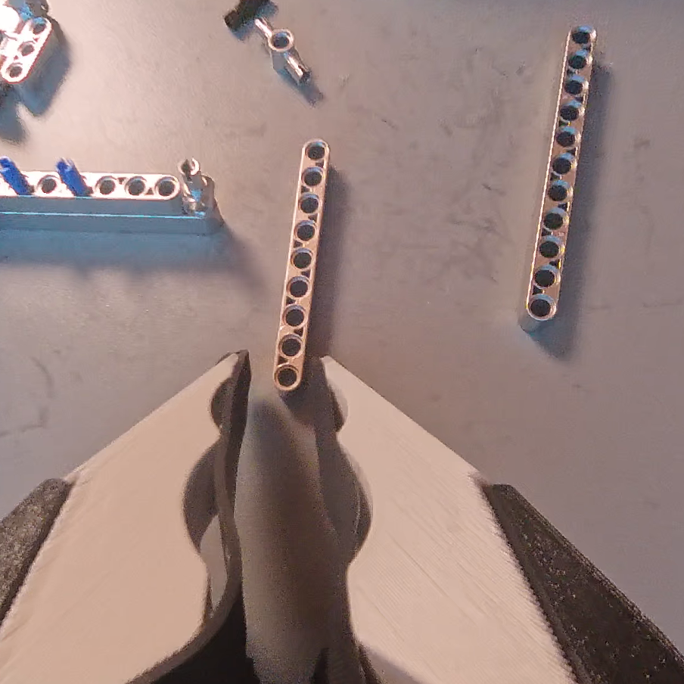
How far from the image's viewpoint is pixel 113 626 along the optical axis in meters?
0.067

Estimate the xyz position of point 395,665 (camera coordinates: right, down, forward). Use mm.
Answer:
(6, 37, 65)

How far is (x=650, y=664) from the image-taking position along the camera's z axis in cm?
6.8

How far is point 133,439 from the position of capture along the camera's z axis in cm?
10.3

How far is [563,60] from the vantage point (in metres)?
0.186

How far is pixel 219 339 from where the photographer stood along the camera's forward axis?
6.43 inches

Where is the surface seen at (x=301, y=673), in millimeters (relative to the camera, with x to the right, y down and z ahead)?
(-9, 78, 132)

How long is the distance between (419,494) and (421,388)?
66 millimetres

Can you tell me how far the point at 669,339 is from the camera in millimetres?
162

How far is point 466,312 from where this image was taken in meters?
0.165

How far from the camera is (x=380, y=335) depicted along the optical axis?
0.163 m

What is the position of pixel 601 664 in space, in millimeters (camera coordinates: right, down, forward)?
(29, 37, 67)

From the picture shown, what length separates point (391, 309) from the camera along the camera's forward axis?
0.166 m
